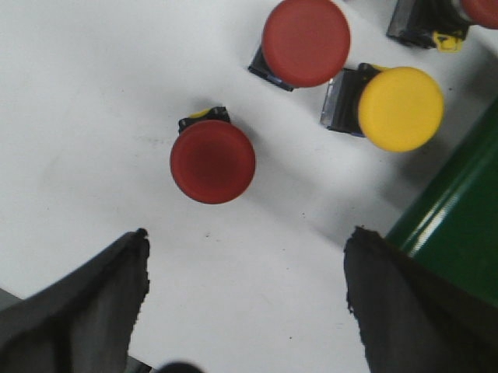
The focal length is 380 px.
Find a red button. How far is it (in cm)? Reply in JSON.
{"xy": [213, 157], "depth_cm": 17.0}
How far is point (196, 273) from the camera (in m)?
0.264
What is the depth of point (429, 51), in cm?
24.2
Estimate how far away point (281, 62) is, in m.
0.164
